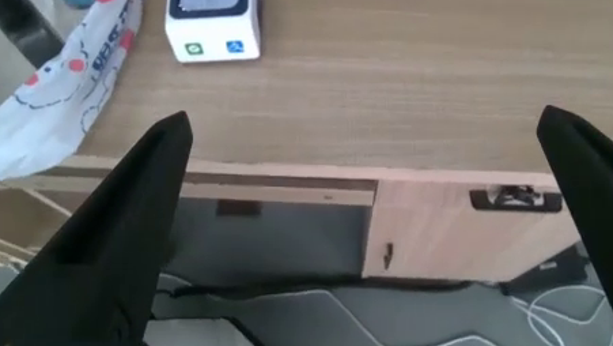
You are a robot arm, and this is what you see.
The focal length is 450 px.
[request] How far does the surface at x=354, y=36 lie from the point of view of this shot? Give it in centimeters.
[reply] 50.5
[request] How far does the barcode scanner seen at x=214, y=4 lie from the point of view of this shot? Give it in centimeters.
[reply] 46.1
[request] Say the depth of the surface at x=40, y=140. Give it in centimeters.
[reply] 42.5
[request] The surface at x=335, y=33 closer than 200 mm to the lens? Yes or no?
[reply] no
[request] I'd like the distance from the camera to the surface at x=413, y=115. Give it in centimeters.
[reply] 45.6
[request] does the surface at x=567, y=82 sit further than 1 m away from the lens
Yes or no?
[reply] no
